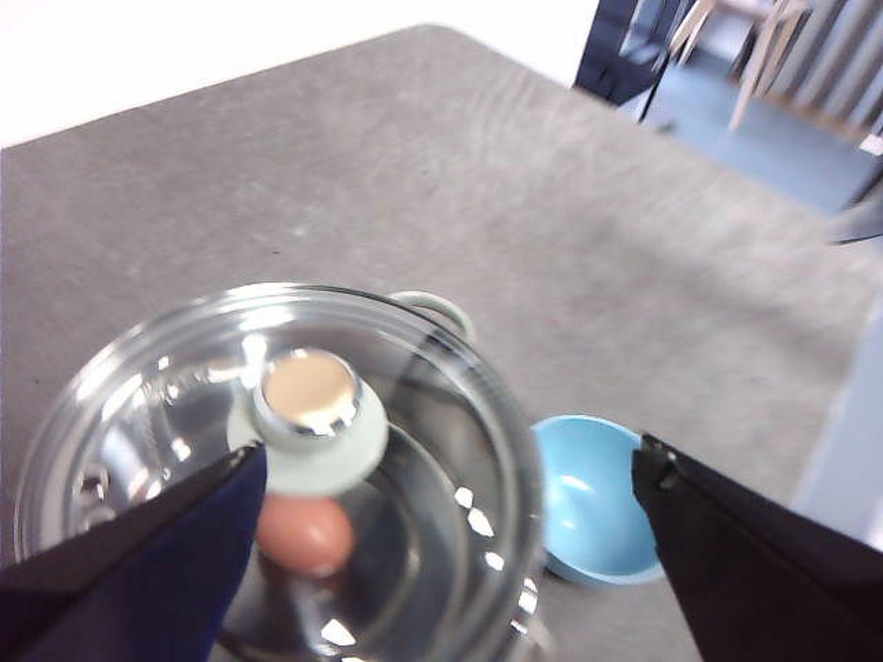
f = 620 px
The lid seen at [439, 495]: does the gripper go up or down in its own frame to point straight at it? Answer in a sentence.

For pointing at the lid seen at [439, 495], the required vertical shift in the gripper frame is down.

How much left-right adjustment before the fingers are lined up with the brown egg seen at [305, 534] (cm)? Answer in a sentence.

Lining my fingers up with the brown egg seen at [305, 534] takes a sideways move of 8.1 centimeters to the left.

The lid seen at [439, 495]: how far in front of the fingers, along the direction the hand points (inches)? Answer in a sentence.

The forward distance from the fingertips along the approach axis to the lid seen at [439, 495] is 8.7 inches.

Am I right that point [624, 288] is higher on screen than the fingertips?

Yes.

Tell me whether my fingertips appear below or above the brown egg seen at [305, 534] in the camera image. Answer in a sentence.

In the camera image, the fingertips are above the brown egg seen at [305, 534].

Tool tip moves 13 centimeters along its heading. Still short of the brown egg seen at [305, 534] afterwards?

yes

